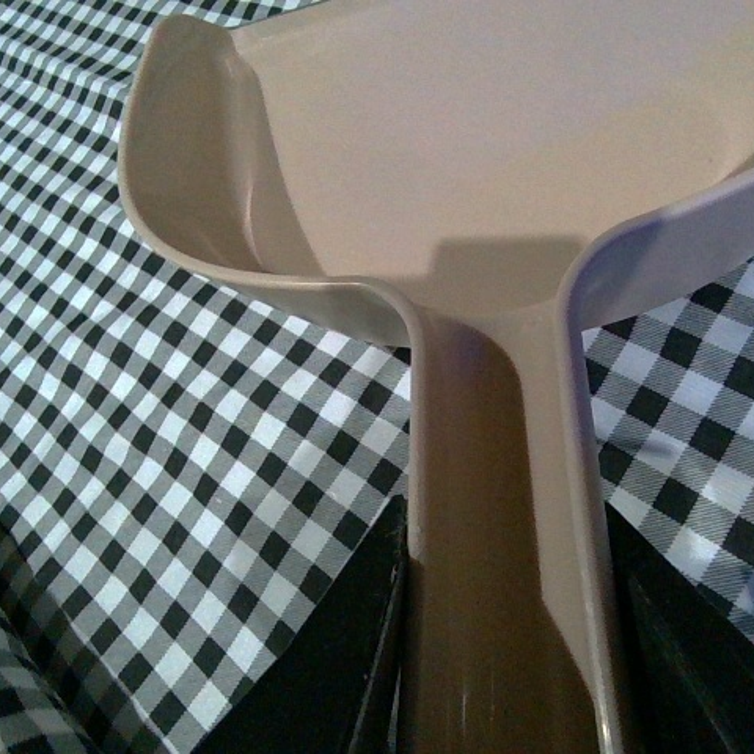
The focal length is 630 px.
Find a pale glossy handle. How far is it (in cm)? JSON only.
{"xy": [509, 636], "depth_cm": 9.1}
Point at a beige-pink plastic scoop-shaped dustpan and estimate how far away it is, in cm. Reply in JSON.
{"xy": [467, 181], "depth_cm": 19.9}
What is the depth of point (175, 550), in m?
0.226
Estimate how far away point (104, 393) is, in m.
0.269
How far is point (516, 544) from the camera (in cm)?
9.8
